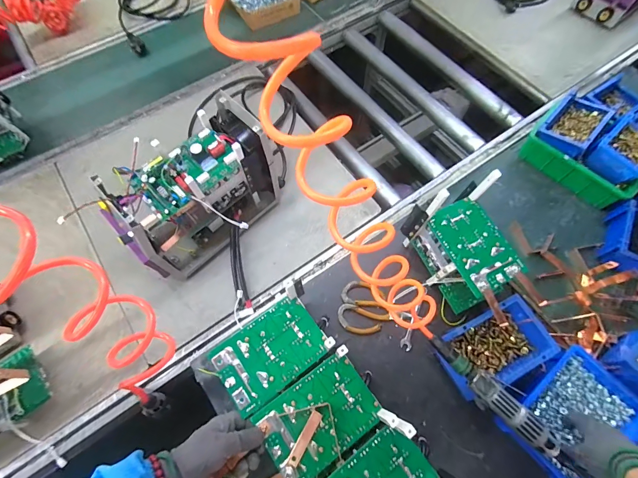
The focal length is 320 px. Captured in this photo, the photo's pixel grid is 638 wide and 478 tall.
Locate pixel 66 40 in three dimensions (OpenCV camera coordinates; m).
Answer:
(-0.791, -0.622, 1.002)

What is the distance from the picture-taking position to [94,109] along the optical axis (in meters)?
0.925

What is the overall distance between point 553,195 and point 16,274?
92.6 cm

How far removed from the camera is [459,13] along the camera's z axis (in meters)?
1.035

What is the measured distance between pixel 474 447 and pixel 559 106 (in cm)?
74.6

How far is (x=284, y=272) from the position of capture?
69.7 cm

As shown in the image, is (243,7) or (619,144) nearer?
(619,144)

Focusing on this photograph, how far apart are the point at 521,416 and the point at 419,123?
2.995 ft

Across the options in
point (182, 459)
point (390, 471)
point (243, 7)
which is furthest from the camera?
point (243, 7)

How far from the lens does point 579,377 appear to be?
1.855 feet

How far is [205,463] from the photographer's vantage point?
391 millimetres

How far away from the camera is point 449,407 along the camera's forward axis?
0.579 meters

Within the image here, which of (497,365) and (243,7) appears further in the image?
(243,7)

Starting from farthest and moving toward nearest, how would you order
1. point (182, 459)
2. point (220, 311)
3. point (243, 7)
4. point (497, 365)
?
point (243, 7), point (220, 311), point (497, 365), point (182, 459)

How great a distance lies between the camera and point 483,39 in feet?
3.286

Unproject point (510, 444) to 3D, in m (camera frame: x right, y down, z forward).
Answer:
(0.334, 0.359, 0.559)

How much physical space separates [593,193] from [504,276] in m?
0.374

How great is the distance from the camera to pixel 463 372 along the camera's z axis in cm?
51.0

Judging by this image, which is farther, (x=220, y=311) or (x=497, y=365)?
(x=220, y=311)

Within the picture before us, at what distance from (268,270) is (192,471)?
1.245ft

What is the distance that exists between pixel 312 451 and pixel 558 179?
77.1 centimetres

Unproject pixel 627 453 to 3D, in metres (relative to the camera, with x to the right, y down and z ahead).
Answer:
(0.403, 0.279, 0.418)

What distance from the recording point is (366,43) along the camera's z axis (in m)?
1.008
